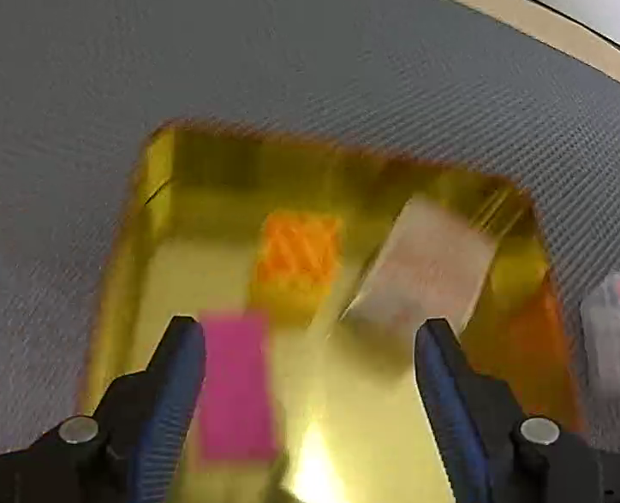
**Question:** orange striped block visible? Answer in JSON.
**Answer:** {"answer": true}

**Question:** How far off is the surface at 330,366 from whoever took this picture (millimeters)? Answer in JSON.
**Answer:** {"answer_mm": 232}

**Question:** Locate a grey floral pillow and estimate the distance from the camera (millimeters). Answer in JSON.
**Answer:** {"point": null, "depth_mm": null}

**Question:** The surface at 402,143 and the pink card: which of them is farther from the lens? Answer in JSON.
**Answer:** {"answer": "surface at 402,143"}

**Question:** What is the Euclidean distance between the surface at 563,54 and the gold tin @ 146,248 (millimeters)? Answer in JSON.
**Answer:** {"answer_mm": 391}

